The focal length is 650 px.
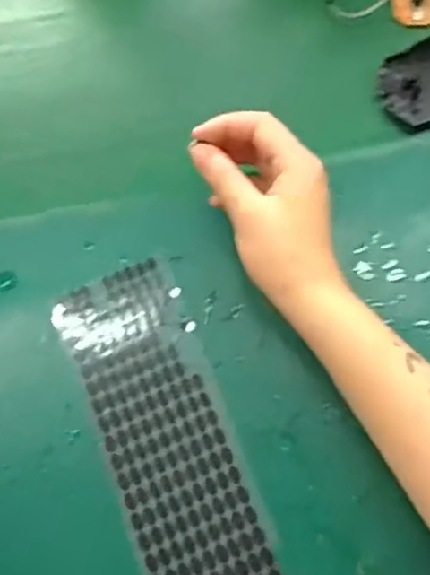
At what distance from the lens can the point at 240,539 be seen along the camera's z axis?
393 mm

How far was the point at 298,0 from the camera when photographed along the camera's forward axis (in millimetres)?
556

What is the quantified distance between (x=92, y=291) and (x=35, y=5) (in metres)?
0.25

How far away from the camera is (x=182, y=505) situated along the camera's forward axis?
40.4 cm

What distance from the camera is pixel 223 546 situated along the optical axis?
394mm

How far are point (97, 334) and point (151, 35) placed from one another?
26.6 cm

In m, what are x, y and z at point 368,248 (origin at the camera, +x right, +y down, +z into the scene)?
(0.106, -0.027, 0.435)

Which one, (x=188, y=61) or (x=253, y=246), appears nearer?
(x=253, y=246)

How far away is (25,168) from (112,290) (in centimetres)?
12.7

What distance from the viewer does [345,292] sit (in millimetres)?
375

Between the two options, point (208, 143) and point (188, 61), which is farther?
point (188, 61)

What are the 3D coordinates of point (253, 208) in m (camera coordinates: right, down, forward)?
(0.023, -0.046, 0.371)

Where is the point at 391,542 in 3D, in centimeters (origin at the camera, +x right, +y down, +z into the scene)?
(10.5, 15.1, 38.4)

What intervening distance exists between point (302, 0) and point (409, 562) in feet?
1.48

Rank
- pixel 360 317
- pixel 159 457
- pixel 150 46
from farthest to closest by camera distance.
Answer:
pixel 150 46
pixel 159 457
pixel 360 317

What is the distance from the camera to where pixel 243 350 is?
422mm

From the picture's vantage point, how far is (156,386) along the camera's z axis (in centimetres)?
42.6

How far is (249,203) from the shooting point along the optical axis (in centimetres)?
37.1

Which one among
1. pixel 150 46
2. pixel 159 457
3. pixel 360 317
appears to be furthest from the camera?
pixel 150 46

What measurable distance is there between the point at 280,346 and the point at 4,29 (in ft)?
1.11

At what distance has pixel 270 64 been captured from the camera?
1.887ft

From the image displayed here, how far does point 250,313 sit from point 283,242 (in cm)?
7.4
